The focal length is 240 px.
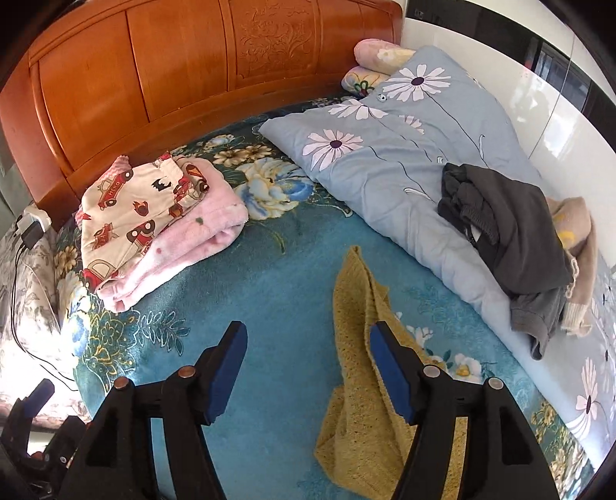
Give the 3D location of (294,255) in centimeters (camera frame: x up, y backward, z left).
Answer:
(1.3, -40.2, 2.1)

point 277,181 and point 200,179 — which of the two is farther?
point 277,181

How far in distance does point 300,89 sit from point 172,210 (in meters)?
0.763

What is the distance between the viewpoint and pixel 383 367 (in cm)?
9.2

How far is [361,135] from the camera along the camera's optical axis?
0.519 m

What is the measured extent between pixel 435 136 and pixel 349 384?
2.227 ft

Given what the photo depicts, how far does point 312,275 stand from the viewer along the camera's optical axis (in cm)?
38.3

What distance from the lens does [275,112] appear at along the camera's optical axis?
0.700 meters

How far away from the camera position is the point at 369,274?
1.014 ft

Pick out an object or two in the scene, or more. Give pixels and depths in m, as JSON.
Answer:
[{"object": "blue bed cover", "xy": [285, 292], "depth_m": 0.364}, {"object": "dark grey garment", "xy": [504, 227], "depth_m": 0.321}, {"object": "mustard yellow knit garment", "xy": [358, 331], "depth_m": 0.286}, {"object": "grey-blue flowered quilt", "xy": [385, 146], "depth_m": 0.477}]

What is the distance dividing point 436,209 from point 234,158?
494 mm

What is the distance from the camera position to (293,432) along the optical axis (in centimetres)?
25.1

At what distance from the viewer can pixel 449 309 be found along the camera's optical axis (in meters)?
0.358

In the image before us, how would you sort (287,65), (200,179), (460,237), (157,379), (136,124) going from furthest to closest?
(287,65)
(136,124)
(460,237)
(200,179)
(157,379)

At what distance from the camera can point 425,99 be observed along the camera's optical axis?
0.555 meters

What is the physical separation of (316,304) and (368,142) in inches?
15.72

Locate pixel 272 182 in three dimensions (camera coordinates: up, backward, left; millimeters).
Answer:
(181, -502, 76)

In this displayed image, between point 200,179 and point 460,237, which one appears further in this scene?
point 460,237
